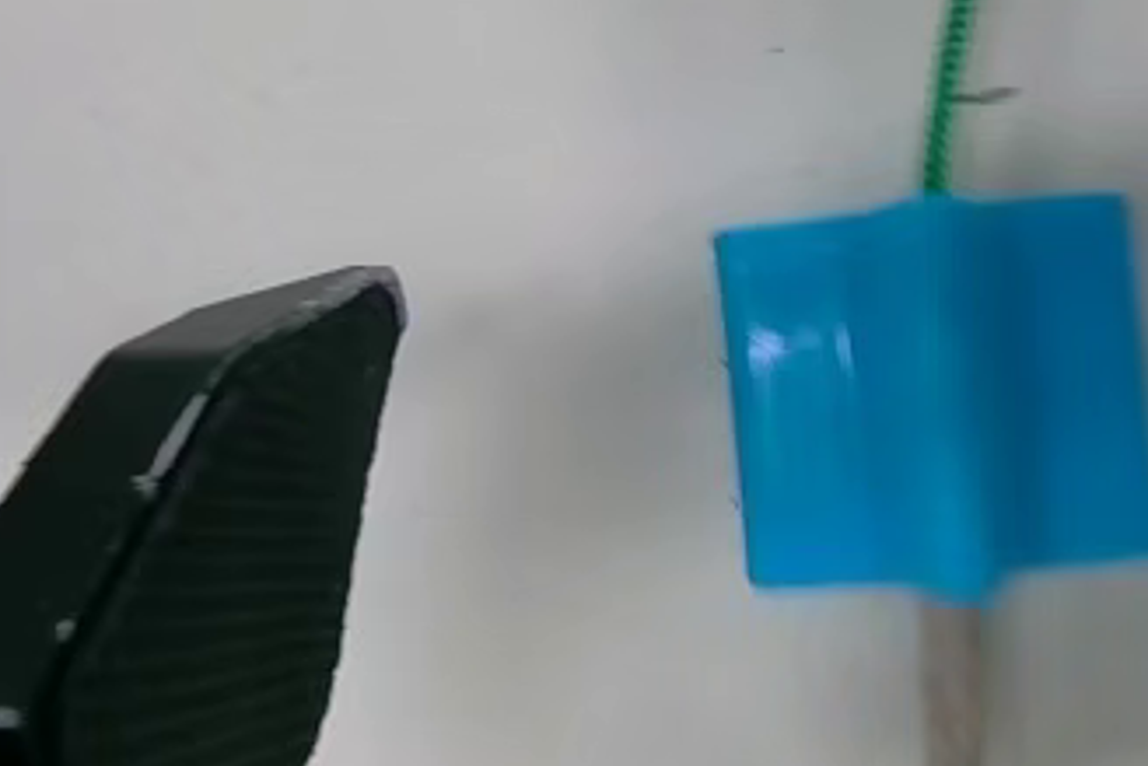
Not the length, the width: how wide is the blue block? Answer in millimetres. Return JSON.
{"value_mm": 33}
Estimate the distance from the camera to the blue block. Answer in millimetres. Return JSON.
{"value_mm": 104}
